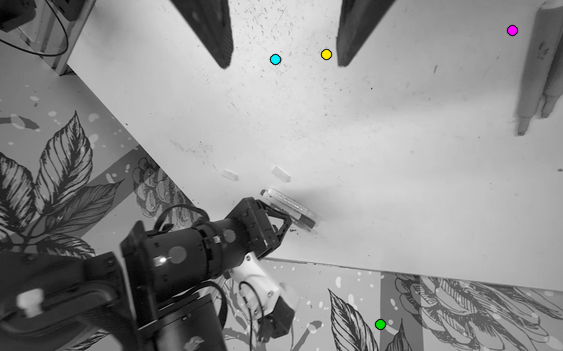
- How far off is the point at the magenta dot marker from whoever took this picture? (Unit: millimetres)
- Roughly 194 mm from the viewpoint.
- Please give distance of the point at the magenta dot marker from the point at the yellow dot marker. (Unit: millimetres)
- About 176 mm.
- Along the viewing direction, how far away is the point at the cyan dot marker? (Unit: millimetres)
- 300 mm.
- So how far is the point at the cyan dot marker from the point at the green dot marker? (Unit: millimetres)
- 565 mm
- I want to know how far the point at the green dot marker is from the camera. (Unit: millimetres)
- Maybe 482 mm.
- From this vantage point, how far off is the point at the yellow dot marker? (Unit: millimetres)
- Somewhere near 270 mm.
